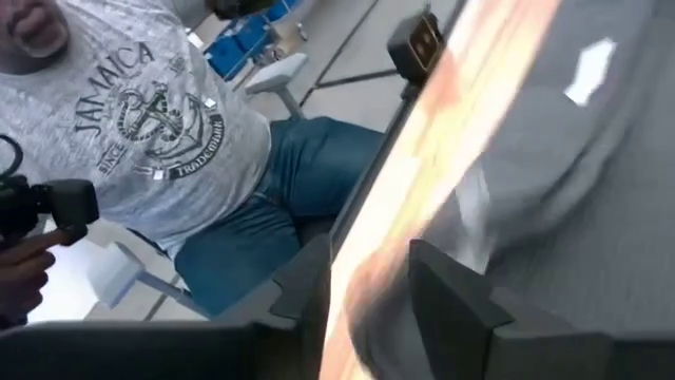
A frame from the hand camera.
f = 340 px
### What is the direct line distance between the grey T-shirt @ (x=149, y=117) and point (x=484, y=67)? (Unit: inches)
Approx. 22 inches.

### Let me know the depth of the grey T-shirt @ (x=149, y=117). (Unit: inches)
Approx. 24 inches.

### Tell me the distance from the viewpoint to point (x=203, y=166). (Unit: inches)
Approx. 27 inches.

